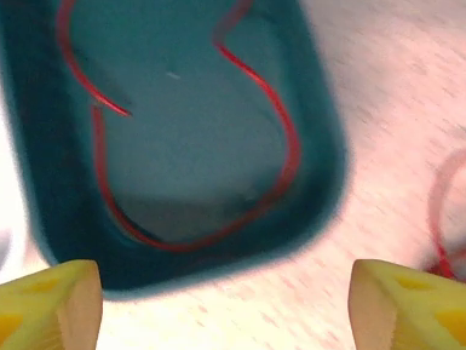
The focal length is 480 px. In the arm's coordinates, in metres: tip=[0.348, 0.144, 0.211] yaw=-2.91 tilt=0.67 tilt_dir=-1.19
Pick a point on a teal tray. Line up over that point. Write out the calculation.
Teal tray: at (327, 159)
Spot straight below the gripper: (261, 233)
Gap right in the image: about 0.036 m
Gap up in the image: about 0.038 m
Image right, in the arm's axes = (cos(yaw), sin(yaw)) = (cos(-2.91), sin(-2.91)) = (-0.973, -0.230)
Image up, in the arm's axes = (-sin(yaw), cos(yaw)) = (0.230, -0.973)
Move = gap right * image right + gap up * image up = 0.036 * (-0.973, -0.230) + 0.038 * (0.230, -0.973) = (-0.026, -0.045) m
Target = tip + move = (0.348, 0.144) + (-0.026, -0.045) = (0.322, 0.099) m
Length of the move = sqrt((-0.026)^2 + (-0.045)^2) = 0.052 m
Lined up before the move (within 0.02 m)? 0.052 >= 0.02, so no
